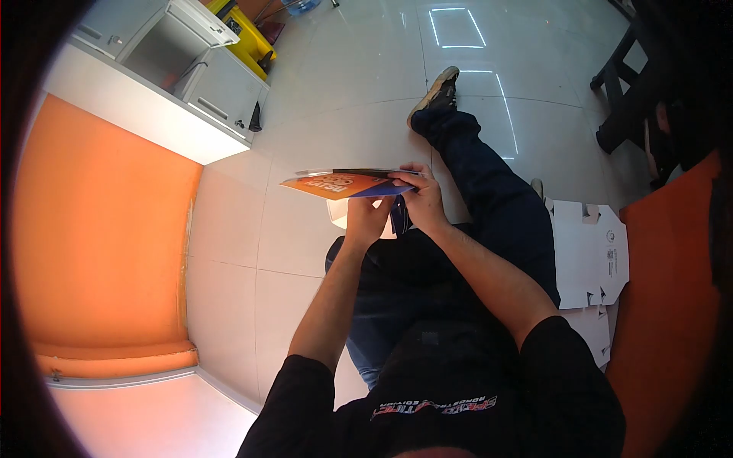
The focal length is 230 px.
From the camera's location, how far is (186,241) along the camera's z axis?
948 mm

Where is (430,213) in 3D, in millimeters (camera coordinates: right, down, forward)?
(101, -30, 387)

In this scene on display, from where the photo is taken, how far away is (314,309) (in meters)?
0.359

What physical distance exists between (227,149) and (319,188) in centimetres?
250.4

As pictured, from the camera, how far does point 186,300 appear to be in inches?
35.62

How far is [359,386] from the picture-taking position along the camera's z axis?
0.448m

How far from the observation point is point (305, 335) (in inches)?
13.35

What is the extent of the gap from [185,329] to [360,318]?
109.5cm

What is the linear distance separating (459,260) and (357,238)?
0.172m

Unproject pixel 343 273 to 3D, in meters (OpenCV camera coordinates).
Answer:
(-0.044, 0.067, 0.369)

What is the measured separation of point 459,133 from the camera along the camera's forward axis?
1.668 feet

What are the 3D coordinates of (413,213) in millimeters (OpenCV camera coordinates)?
(74, -31, 402)

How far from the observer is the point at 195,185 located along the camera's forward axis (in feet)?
3.278

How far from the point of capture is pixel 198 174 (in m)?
1.015

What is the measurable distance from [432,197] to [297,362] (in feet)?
1.138

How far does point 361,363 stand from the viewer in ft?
1.493

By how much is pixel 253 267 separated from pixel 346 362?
0.509 meters
